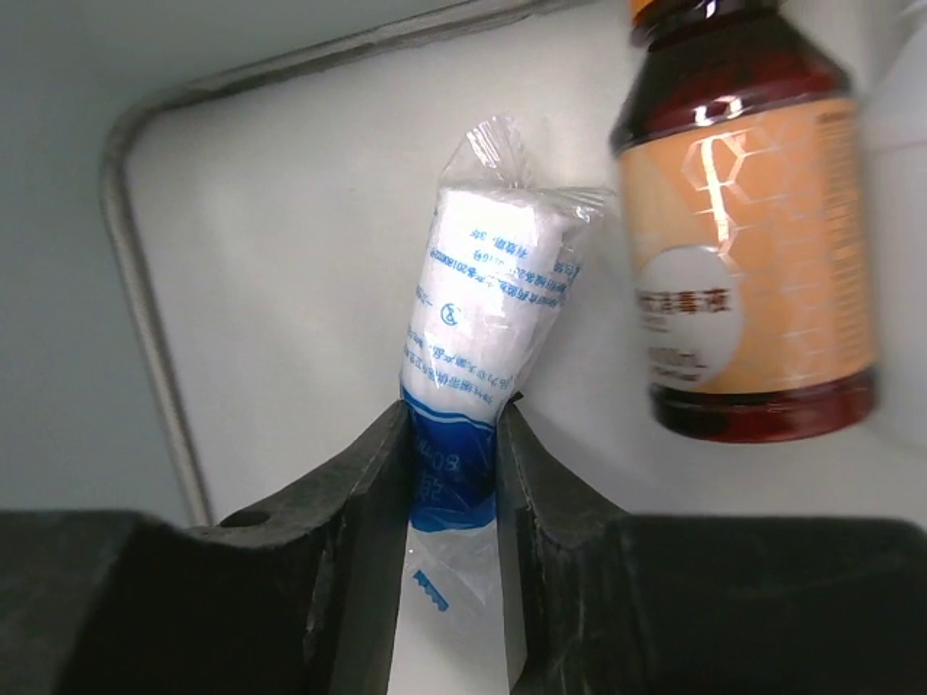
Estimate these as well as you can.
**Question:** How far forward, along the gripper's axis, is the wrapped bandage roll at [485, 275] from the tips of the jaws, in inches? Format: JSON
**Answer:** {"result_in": 0.2}

